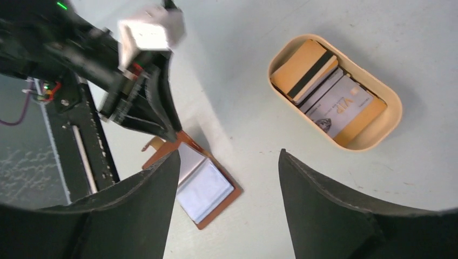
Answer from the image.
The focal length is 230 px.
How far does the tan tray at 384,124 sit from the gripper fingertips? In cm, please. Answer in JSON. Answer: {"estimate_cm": 28.6}
